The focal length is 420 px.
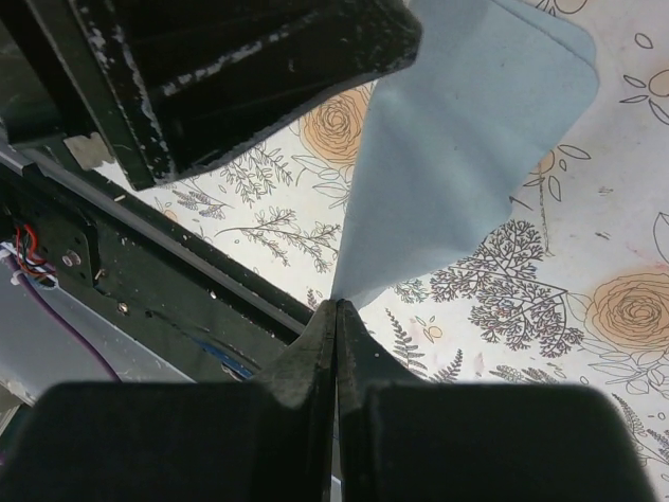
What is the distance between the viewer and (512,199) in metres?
0.16

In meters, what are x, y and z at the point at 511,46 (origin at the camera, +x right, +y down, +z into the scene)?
(0.059, -0.068, 0.136)

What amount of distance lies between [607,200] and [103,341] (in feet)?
1.42

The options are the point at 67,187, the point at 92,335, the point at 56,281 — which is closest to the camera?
the point at 67,187

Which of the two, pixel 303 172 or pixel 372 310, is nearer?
pixel 303 172

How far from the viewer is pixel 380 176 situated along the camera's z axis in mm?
162

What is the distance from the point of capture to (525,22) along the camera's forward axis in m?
0.13

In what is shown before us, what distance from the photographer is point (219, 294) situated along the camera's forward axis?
0.934 feet

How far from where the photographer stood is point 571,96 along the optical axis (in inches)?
5.35

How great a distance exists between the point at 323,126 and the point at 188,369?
0.26 meters

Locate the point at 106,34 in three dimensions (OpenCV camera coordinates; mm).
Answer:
(-36, -35, 66)

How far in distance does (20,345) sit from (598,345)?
0.63m

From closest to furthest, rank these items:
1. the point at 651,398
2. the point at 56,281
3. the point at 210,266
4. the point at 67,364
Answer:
the point at 651,398, the point at 210,266, the point at 56,281, the point at 67,364

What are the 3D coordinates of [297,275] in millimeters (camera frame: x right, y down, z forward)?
(-21, 14, 239)

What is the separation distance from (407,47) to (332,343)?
83 mm

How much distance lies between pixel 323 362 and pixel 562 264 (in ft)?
0.41

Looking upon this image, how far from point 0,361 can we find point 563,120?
2.537ft

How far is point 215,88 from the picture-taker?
0.304 feet

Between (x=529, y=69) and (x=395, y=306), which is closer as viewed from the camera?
(x=529, y=69)

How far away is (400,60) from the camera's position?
11.8 centimetres

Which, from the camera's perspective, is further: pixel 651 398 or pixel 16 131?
pixel 651 398

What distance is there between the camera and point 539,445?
0.03 meters

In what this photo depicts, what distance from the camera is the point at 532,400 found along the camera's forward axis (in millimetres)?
32
